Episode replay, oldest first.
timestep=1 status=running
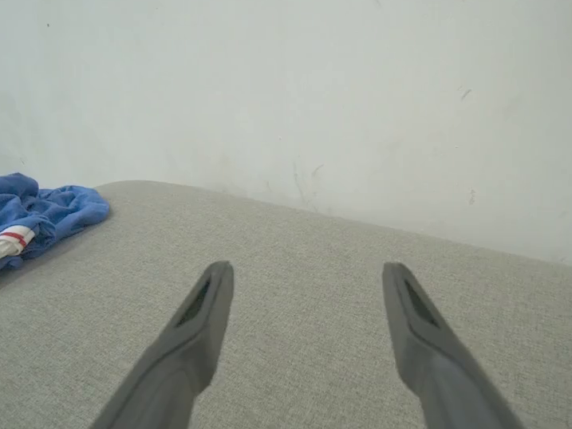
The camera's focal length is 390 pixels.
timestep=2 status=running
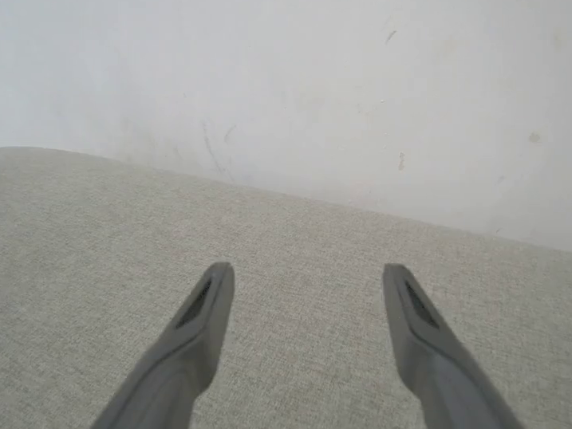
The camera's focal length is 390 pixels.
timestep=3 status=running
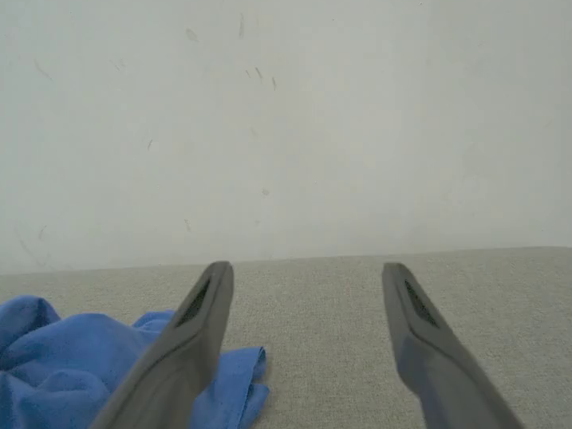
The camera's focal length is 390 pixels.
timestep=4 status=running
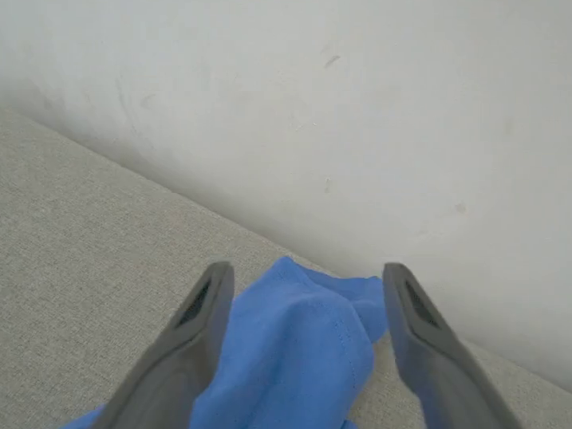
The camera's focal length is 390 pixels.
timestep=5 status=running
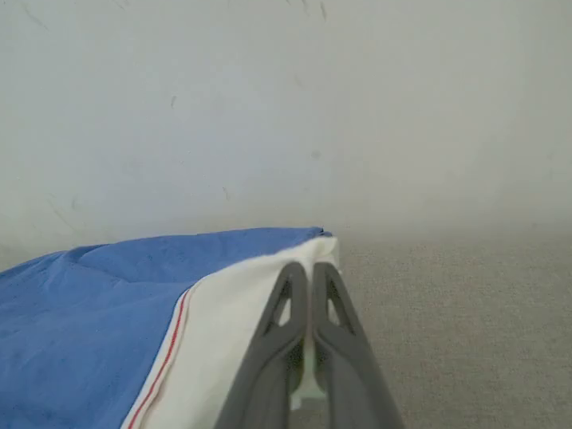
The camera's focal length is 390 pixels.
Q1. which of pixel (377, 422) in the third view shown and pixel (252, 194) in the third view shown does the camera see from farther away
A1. Looks like pixel (252, 194) in the third view shown.

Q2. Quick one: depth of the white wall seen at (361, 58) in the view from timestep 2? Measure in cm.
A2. 39.3 cm from the camera.

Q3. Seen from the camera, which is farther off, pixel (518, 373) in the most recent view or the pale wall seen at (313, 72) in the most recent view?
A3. the pale wall seen at (313, 72) in the most recent view

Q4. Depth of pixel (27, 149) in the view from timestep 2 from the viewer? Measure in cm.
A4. Estimated at 48.5 cm.

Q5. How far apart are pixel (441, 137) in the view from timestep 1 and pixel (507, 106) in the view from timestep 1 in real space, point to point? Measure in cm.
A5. Around 8.0 cm.

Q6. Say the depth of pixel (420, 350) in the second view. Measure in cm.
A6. Maybe 7.8 cm.

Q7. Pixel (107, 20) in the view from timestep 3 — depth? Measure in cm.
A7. 48.8 cm or so.

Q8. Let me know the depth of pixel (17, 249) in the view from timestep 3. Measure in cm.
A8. 62.7 cm or so.

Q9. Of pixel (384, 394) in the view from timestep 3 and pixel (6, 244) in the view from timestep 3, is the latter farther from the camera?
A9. yep

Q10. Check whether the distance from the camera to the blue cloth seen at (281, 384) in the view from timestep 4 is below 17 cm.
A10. nope

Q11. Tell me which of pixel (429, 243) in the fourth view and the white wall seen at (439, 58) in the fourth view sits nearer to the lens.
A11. The white wall seen at (439, 58) in the fourth view is closer to the camera.

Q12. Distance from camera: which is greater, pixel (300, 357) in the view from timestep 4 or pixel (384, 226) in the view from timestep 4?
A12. It's pixel (384, 226) in the view from timestep 4.

